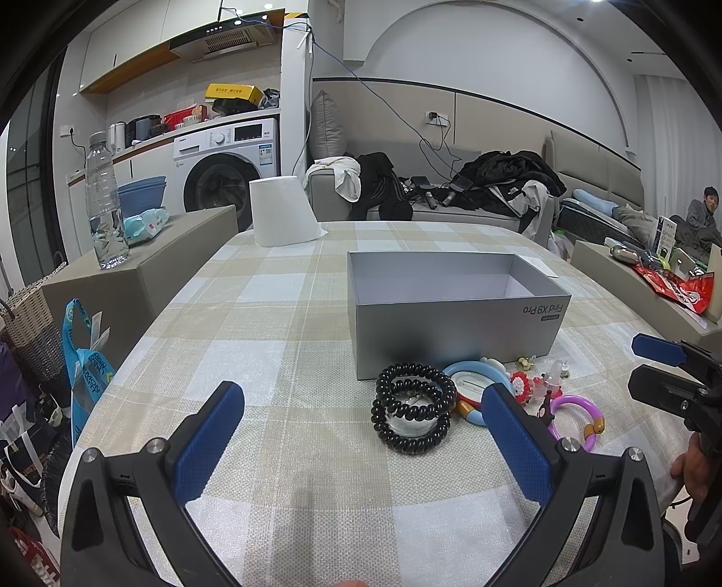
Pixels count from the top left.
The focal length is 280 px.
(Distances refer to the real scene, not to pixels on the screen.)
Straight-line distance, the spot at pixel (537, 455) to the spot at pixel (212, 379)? That's roughly 21.6 centimetres.
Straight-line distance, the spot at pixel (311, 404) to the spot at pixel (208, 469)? That's roughly 11.2 centimetres.
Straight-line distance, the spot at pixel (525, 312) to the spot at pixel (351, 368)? That's roughly 14.2 centimetres.
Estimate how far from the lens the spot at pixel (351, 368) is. Around 21.2 centimetres.
